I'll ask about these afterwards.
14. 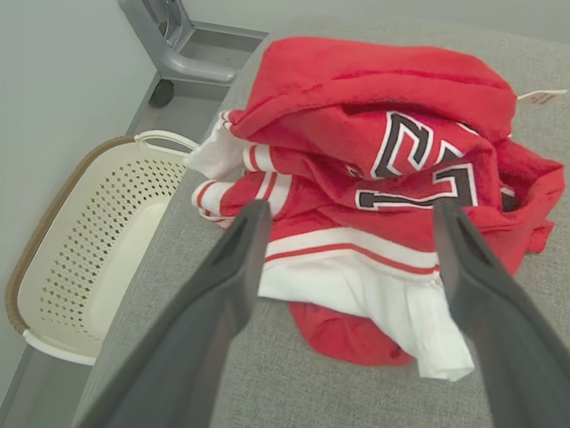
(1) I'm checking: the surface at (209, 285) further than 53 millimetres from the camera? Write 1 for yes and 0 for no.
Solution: 1
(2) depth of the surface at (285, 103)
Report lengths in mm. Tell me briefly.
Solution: The surface at (285, 103) is at a depth of 179 millimetres.
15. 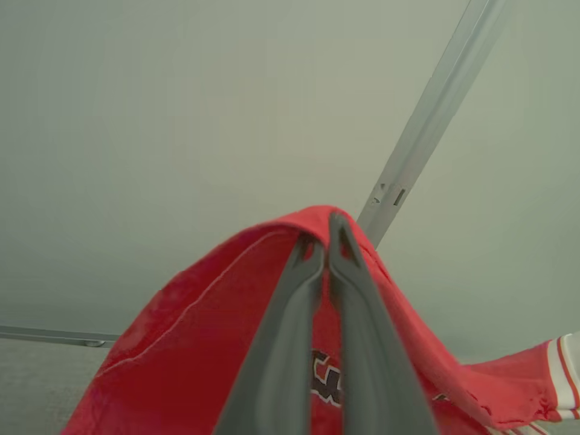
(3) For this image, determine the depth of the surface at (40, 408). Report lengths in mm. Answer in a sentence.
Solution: The distance from the camera to the surface at (40, 408) comes out to 212 millimetres.
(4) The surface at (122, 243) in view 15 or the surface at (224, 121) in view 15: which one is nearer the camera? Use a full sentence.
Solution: Of the surface at (224, 121) in view 15 and the surface at (122, 243) in view 15, the one nearer the lens is the surface at (224, 121) in view 15.
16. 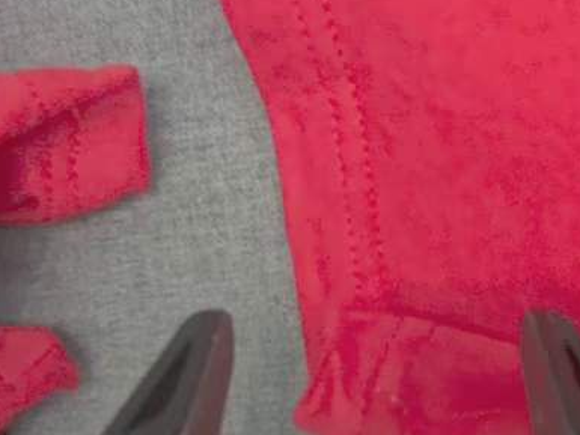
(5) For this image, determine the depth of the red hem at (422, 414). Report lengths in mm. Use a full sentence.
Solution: From the viewpoint of this photo, the red hem at (422, 414) is 114 millimetres away.
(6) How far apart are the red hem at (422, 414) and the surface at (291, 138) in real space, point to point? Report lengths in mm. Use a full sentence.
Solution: Measured in 3D, the distance from the red hem at (422, 414) to the surface at (291, 138) is 54 millimetres.
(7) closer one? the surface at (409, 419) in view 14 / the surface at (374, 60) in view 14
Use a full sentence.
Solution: Checking the surface at (409, 419) in view 14 against the surface at (374, 60) in view 14, the one with less depth is the surface at (374, 60) in view 14.
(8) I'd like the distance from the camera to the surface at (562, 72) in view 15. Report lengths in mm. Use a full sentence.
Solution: The distance from the camera to the surface at (562, 72) in view 15 is 435 millimetres.
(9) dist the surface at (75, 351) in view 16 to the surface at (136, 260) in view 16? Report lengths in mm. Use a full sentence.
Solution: The surface at (136, 260) in view 16 lies at a distance from the surface at (75, 351) in view 16 of about 22 millimetres.
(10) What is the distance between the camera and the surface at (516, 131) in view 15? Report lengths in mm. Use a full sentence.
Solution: In camera coordinates, the surface at (516, 131) in view 15 has a depth of 485 millimetres.
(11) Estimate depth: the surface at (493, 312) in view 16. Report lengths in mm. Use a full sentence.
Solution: The distance from the camera to the surface at (493, 312) in view 16 is 122 millimetres.
